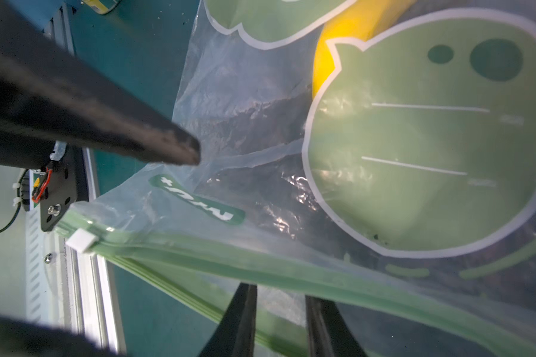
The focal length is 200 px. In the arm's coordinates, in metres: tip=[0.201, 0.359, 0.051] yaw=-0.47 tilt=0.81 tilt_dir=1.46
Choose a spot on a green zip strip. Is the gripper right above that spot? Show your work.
Green zip strip: at (300, 272)
Spot straight below the gripper: (276, 285)
Error right in the picture ≈ 0.012 m
Error up in the picture ≈ 0.006 m
Picture right, in the arm's axes = (cos(yaw), sin(yaw)) = (cos(-0.47), sin(-0.47)) = (0.892, -0.453)
Picture up, in the arm's axes = (-sin(yaw), cos(yaw)) = (0.453, 0.892)
Move = error right · picture right + error up · picture up = 0.012 · (0.892, -0.453) + 0.006 · (0.453, 0.892) = (0.013, 0.000) m
New position = tip + move = (0.201, 0.359) + (0.013, 0.000) = (0.214, 0.359) m
Length of the move = √(0.013² + 0.000²) = 0.013 m
Lined up (within 0.02 m)? 0.013 < 0.02, so yes
